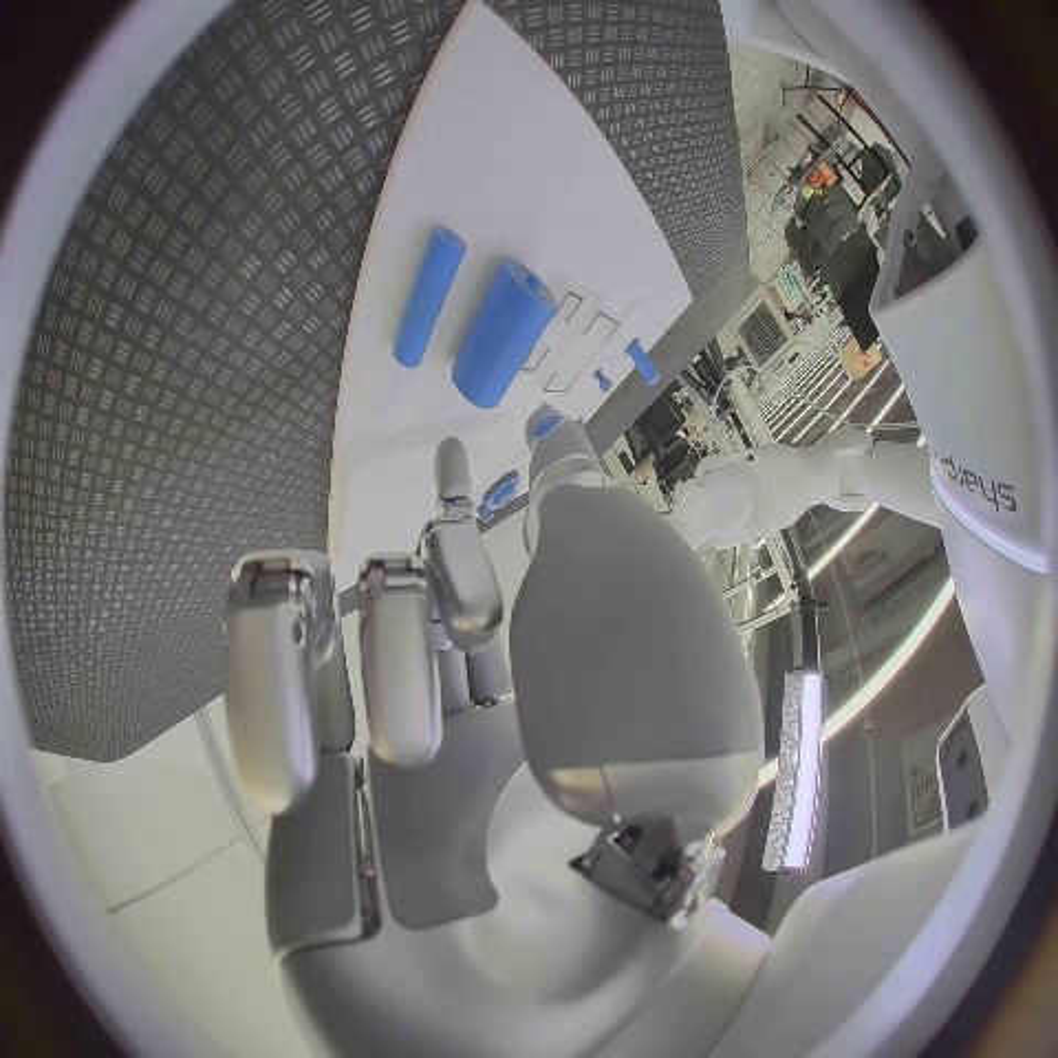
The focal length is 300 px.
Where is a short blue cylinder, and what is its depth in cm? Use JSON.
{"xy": [439, 265], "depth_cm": 9.1}
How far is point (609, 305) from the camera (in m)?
0.211
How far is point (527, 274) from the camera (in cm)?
12.5
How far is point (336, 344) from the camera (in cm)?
10.6
